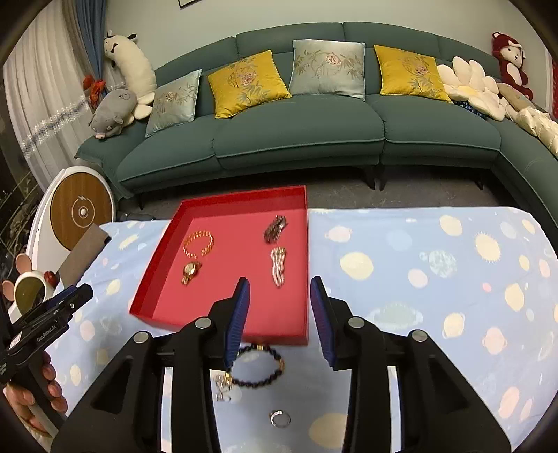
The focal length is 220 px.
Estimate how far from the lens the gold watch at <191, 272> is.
31.0 centimeters

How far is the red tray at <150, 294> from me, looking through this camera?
27.8 centimeters

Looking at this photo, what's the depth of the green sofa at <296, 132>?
77.0 centimeters

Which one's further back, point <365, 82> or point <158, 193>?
point <158, 193>

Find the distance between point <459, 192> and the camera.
83.8 centimeters

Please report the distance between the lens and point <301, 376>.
19.4 centimeters

